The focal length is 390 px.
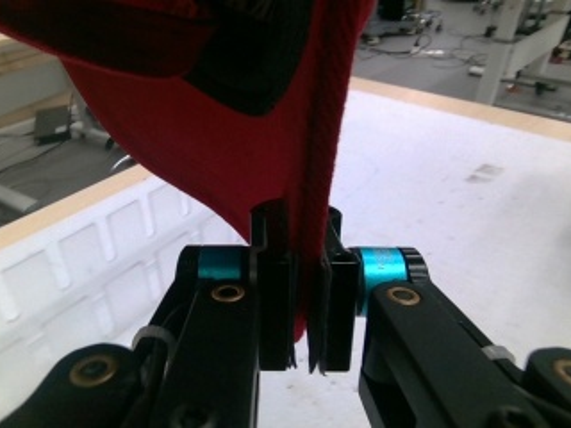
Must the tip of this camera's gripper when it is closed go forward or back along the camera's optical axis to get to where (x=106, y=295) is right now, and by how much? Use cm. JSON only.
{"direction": "forward", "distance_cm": 13.7}

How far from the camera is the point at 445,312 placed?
70 mm

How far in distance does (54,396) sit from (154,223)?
0.926ft

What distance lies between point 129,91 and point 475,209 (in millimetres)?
370

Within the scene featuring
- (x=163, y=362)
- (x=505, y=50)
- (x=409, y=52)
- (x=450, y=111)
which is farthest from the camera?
(x=409, y=52)

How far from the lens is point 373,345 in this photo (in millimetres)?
76

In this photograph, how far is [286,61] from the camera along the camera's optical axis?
0.076 meters

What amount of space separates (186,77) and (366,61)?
10.551 feet

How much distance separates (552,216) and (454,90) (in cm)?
243.4

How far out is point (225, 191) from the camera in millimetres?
129

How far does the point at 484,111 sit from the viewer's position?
25.27 inches

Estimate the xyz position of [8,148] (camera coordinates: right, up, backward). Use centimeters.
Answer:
(-146.4, 34.4, -192.3)

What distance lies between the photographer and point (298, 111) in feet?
0.255

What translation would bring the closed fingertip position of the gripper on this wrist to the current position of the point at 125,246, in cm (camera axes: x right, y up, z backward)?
(-13.0, -1.9, -19.0)

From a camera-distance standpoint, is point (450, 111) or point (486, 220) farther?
point (450, 111)

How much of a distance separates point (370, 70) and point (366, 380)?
3059 millimetres

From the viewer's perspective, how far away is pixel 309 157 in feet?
0.262

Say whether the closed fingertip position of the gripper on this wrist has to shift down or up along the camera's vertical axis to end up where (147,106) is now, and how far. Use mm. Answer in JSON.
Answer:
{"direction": "up", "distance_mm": 40}

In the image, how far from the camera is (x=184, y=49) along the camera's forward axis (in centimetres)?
8.8

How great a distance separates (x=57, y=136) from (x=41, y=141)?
0.311ft

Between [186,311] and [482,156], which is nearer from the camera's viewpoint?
[186,311]

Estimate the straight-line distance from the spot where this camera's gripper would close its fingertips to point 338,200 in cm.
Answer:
30.2

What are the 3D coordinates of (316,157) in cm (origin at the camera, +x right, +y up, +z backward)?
(0.6, 1.1, -7.9)

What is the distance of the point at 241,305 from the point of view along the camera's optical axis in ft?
0.224

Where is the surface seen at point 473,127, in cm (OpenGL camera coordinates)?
(25.4, 11.7, -54.4)

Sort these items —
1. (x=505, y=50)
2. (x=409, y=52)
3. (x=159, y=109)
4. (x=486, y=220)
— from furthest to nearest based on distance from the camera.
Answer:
(x=409, y=52), (x=505, y=50), (x=486, y=220), (x=159, y=109)

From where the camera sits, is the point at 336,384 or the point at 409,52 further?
the point at 409,52
